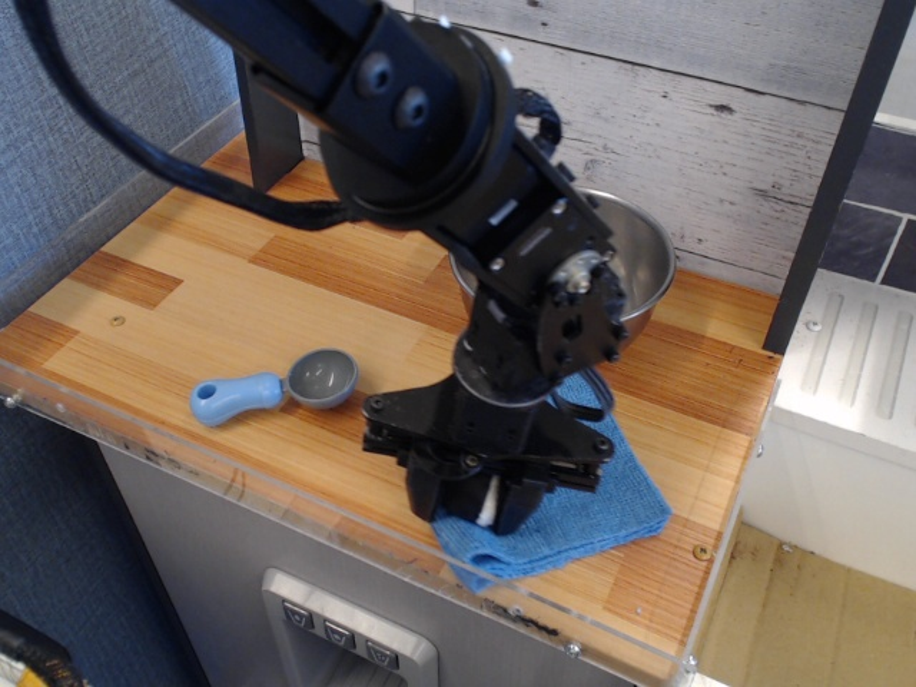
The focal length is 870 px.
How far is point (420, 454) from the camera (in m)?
0.36
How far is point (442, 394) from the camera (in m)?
0.36
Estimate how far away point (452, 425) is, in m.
0.35
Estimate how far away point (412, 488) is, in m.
0.37
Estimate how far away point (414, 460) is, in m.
0.35
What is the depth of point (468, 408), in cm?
32.4
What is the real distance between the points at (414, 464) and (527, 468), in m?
0.05
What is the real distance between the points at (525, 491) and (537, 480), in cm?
0.8
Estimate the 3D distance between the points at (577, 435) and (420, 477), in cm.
6.7
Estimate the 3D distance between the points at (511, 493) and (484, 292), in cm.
11.5
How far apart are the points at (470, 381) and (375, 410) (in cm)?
5.7
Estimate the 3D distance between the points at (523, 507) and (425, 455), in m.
0.05
